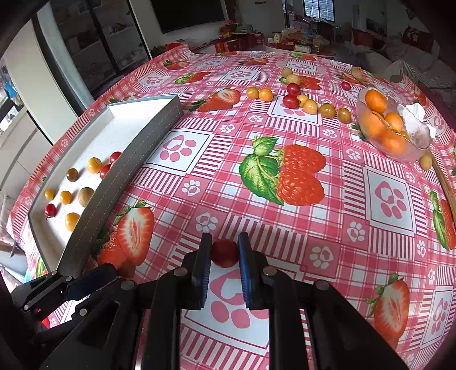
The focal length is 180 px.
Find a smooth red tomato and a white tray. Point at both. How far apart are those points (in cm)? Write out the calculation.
Smooth red tomato: at (224, 252), depth ≈ 11.4 cm
White tray: at (120, 182), depth ≈ 17.0 cm
Gap in the image plane ≈ 12.7 cm
Depth gap = 17.0 − 11.4 = 5.6 cm
Total distance = √(gap in the image plane² + depth gap²) = √(12.7² + 5.6²) = 13.9 cm
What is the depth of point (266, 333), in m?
0.089
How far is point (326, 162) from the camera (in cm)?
15.5
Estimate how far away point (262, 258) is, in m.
0.095
